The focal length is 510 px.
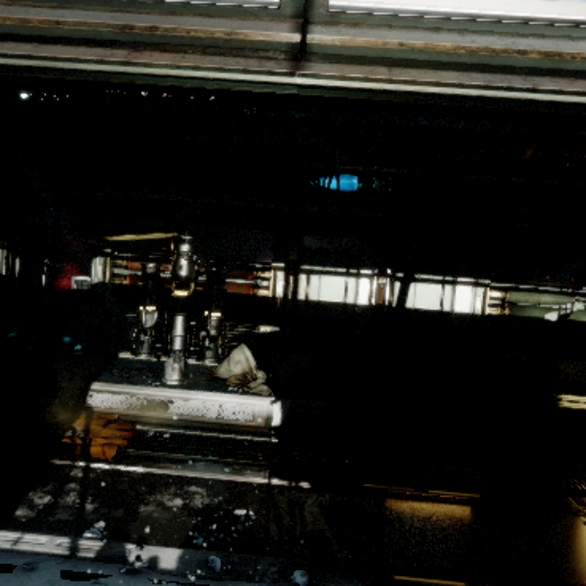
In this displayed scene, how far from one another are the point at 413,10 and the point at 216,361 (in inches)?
252

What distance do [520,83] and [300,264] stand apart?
319 inches

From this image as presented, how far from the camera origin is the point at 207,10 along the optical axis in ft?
6.07

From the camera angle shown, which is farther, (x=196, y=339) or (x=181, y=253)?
(x=196, y=339)

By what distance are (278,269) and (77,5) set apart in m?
7.87

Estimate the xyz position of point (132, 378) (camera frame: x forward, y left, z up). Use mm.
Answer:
(8227, 2625, -1368)

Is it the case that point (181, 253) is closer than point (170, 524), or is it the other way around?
point (170, 524)

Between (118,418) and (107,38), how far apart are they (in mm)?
6602

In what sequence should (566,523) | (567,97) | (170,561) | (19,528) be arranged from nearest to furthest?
(567,97) → (170,561) → (19,528) → (566,523)

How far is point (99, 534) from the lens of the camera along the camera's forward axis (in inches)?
181

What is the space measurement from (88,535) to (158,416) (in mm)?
3099

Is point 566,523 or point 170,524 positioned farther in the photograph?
point 566,523

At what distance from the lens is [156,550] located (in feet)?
14.7

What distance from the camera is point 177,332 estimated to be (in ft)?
26.8

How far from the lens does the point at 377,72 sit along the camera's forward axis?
1585mm

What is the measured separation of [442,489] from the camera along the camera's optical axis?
6.28 metres

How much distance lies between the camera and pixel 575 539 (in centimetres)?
555

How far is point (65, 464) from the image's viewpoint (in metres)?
6.00

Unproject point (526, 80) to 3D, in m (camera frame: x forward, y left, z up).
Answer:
(1.60, -0.73, 0.68)

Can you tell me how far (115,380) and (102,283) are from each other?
233 centimetres

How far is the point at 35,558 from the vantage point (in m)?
4.25

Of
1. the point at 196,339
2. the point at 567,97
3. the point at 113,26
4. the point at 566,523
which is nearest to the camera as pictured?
the point at 567,97

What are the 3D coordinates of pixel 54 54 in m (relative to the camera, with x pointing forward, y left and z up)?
(1.54, 0.77, 0.77)
